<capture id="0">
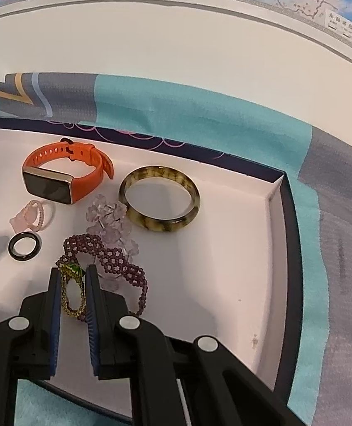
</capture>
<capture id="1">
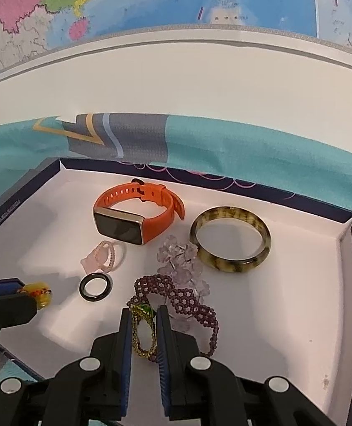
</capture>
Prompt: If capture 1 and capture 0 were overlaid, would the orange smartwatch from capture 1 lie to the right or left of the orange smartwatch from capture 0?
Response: right

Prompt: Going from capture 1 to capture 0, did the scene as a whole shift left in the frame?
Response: yes

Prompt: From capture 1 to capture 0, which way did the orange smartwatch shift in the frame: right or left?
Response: left

